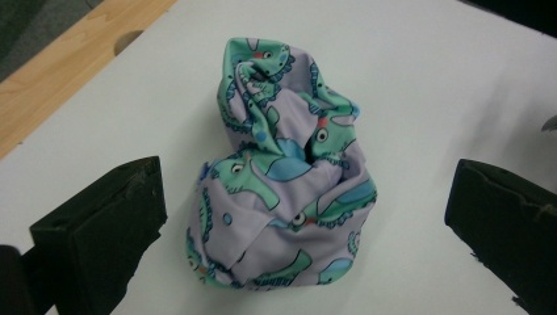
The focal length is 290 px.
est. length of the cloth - 14.9 centimetres
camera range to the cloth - 16.5 centimetres
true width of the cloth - 9.5 centimetres
